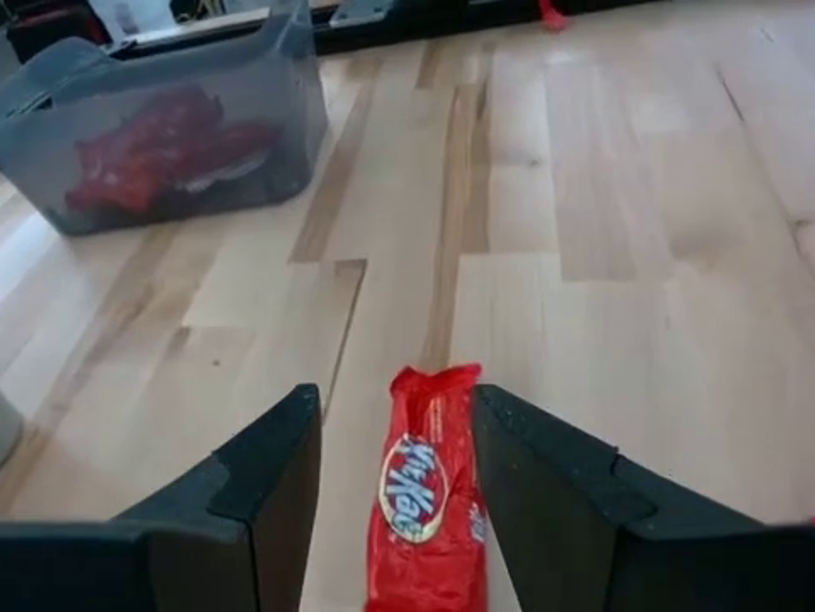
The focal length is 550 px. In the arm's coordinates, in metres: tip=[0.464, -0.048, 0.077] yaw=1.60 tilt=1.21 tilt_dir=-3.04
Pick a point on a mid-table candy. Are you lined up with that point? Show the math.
Mid-table candy: at (423, 485)
Where the gripper would land if lowered vertically: (430, 553)
Gap right in the image ~ 0.000 m
Gap up in the image ~ 0.019 m
Image right, in the arm's axes = (cos(yaw), sin(yaw)) = (cos(1.60), sin(1.60)) = (-0.029, 1.000)
Image up, in the arm's axes = (-sin(yaw), cos(yaw)) = (-1.000, -0.029)
Move = gap right * image right + gap up * image up = 0.000 * (-0.029, 1.000) + 0.019 * (-1.000, -0.029) = (-0.019, -0.001) m
Target = tip + move = (0.464, -0.048) + (-0.019, -0.001) = (0.445, -0.049) m
Distance to move = sqrt((-0.019)**2 + (-0.001)**2) = 0.019 m
Lined up (within 0.02 m)? 0.019 < 0.02, so yes
